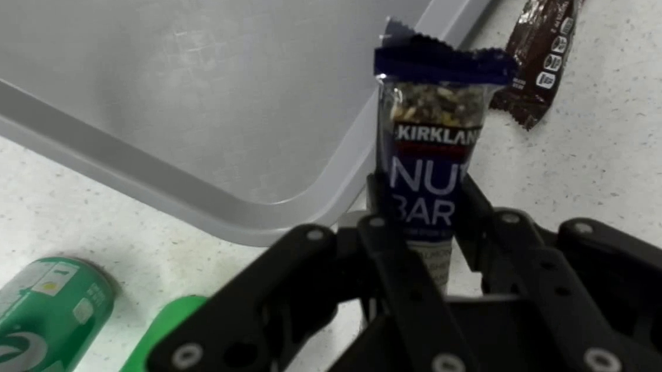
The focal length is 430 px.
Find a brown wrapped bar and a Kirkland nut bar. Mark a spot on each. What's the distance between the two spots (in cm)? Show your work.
Brown wrapped bar: at (548, 43), depth ≈ 19.9 cm
Kirkland nut bar: at (434, 119), depth ≈ 13.5 cm
Difference across the image ≈ 7.8 cm
Depth difference = 19.9 - 13.5 = 6.4 cm
Straight-line distance = √(difference across the image² + depth difference²) = √(7.8² + 6.4²) = 10.1 cm
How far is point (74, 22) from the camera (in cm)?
21.0
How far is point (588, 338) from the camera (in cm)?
7.4
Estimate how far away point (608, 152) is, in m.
0.252
